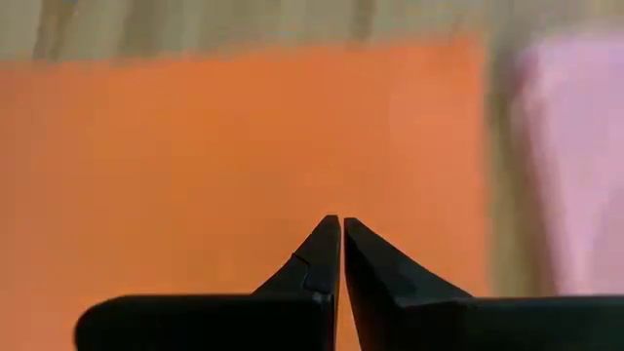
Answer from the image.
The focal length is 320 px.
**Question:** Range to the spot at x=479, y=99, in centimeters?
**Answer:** Around 13.3 centimeters.

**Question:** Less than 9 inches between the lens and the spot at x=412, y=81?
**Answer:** yes

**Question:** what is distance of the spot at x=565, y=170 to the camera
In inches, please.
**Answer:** About 4.9 inches.

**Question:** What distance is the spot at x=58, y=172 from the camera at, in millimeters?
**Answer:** I'd say 155 millimeters.

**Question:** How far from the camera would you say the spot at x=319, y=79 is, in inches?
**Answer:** Roughly 5.7 inches.

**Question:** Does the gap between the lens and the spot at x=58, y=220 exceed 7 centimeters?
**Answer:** yes

